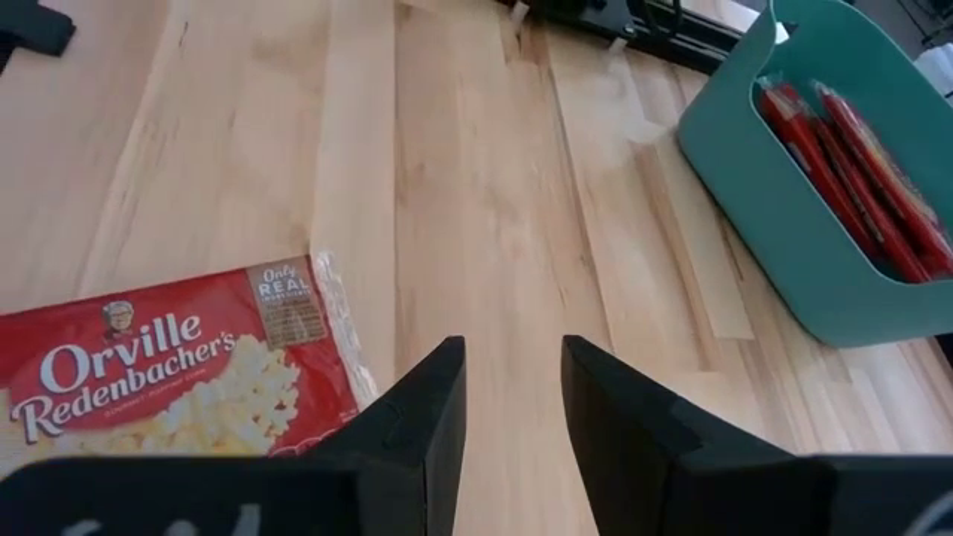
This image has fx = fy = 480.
**If a hook dragged the red popcorn bag at (918, 221) horizontally until it lined up with the picture's centre, would it move right or left?**
left

**Would the teal basket at (855, 307) be on the left or right hand side of a person looking over the camera's shoulder?**
right

**Sweeping your eyes across from the right edge, would the teal basket at (855, 307) be seen after or before the midpoint?**
before

